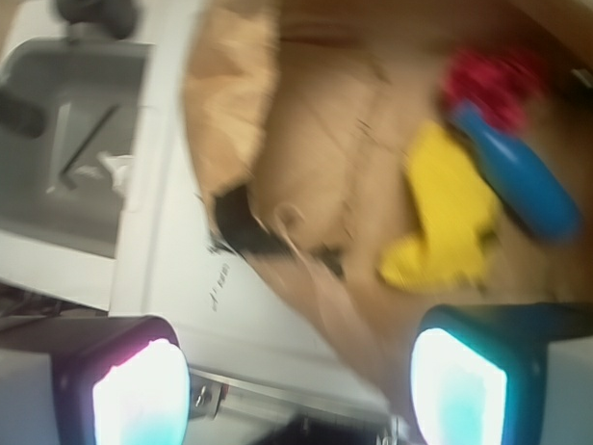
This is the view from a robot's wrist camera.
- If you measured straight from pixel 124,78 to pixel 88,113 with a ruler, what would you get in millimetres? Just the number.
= 61
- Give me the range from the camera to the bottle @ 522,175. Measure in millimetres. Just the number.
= 201
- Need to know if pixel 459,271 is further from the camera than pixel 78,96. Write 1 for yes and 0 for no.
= 0
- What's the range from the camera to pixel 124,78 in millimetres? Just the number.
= 348
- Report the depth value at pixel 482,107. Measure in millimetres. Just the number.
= 214
